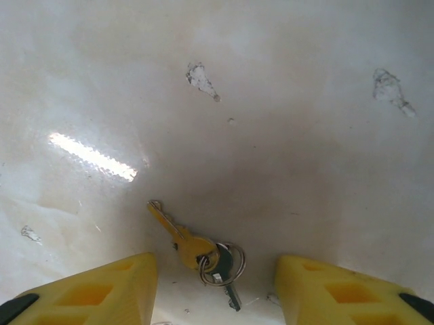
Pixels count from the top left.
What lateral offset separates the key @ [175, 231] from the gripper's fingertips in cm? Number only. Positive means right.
-1.5
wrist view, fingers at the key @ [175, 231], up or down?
up
